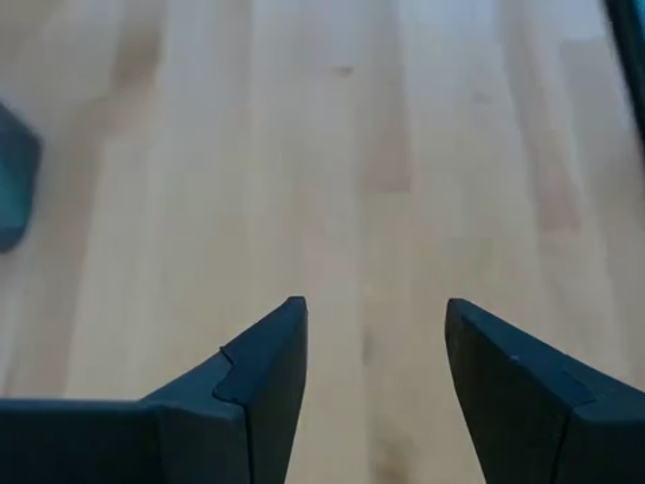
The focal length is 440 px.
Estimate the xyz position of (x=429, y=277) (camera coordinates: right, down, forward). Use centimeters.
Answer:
(8.5, 2.8, 34.3)

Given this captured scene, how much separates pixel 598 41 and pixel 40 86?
0.548 m

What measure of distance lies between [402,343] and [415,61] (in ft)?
0.857

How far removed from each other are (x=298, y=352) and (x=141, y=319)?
305 mm

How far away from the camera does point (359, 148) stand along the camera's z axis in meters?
0.386

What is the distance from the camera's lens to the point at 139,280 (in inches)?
14.61

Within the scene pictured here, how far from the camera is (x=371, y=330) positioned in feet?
1.101

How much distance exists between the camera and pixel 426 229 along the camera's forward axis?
0.356 meters

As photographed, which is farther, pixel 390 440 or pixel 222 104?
pixel 222 104

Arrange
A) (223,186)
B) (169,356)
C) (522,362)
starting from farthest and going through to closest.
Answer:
1. (223,186)
2. (169,356)
3. (522,362)

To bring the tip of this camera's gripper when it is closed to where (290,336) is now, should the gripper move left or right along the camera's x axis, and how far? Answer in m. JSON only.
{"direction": "left", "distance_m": 0.020}

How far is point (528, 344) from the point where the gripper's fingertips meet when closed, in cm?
4.0

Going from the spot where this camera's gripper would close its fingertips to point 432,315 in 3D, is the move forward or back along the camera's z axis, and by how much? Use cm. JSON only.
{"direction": "forward", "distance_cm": 22.5}

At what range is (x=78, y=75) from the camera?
1.476ft

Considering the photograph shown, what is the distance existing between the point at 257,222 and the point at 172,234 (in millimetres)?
75

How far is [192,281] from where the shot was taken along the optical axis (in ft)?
1.197

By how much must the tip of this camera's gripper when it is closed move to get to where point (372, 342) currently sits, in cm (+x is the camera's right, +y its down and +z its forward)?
(2.5, 5.6, 22.4)

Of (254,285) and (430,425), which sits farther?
(254,285)

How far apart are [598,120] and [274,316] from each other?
39.4 centimetres

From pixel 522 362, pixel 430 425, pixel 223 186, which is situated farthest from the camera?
pixel 223 186

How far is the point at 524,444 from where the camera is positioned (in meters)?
0.067

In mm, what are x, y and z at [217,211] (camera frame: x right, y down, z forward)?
(-91, -26, 383)

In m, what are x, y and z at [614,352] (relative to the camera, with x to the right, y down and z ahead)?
(0.216, 0.082, 0.311)

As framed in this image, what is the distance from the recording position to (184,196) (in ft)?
1.282

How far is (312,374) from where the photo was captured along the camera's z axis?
330 mm

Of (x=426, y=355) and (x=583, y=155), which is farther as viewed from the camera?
(x=583, y=155)

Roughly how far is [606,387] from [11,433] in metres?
0.072
